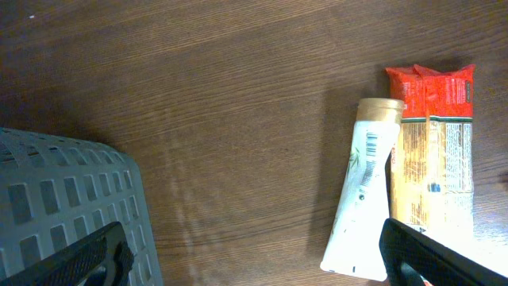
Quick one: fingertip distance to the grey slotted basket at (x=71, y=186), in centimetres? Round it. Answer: 20
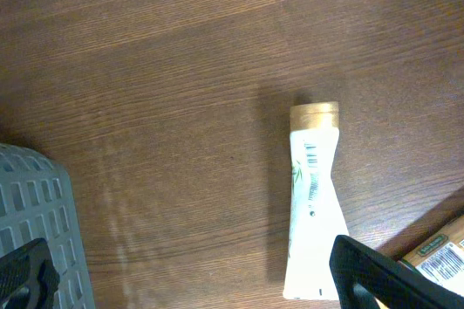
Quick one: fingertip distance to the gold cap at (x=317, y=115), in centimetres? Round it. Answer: 24
